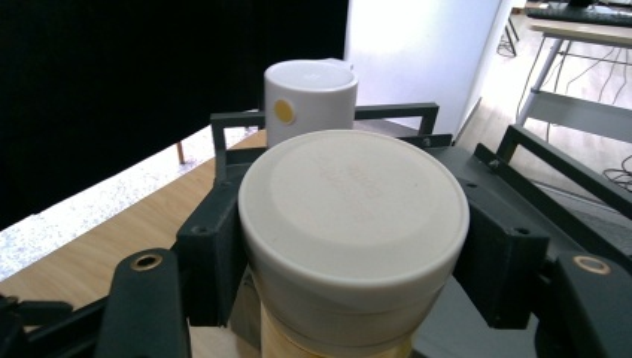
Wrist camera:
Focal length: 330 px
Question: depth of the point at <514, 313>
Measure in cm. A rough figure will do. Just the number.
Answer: 7

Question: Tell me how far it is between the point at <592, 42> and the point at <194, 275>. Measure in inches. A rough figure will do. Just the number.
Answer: 63

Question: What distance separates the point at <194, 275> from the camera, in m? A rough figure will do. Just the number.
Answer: 0.07

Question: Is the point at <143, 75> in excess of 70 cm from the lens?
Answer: yes

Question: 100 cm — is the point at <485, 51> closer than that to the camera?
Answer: no

